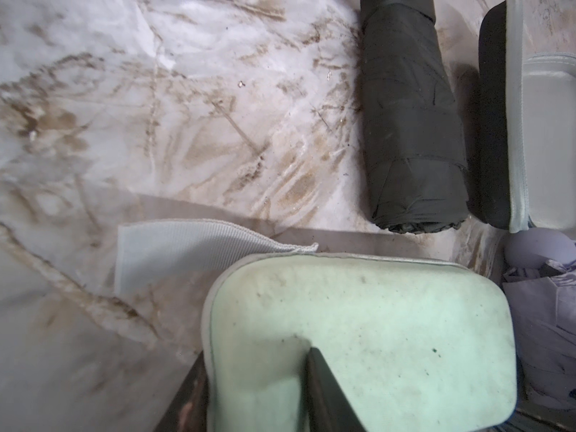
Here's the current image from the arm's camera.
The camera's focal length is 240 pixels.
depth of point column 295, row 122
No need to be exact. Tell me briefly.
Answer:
Point column 295, row 122 lies at roughly 5 in from the camera.
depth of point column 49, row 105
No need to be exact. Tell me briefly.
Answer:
Point column 49, row 105 lies at roughly 3 in from the camera.
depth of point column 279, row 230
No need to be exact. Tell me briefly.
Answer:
Point column 279, row 230 lies at roughly 5 in from the camera.
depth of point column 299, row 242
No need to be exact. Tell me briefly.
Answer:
Point column 299, row 242 lies at roughly 5 in from the camera.
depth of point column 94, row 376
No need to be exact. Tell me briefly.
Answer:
Point column 94, row 376 lies at roughly 3 in from the camera.
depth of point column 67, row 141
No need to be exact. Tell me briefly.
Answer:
Point column 67, row 141 lies at roughly 3 in from the camera.
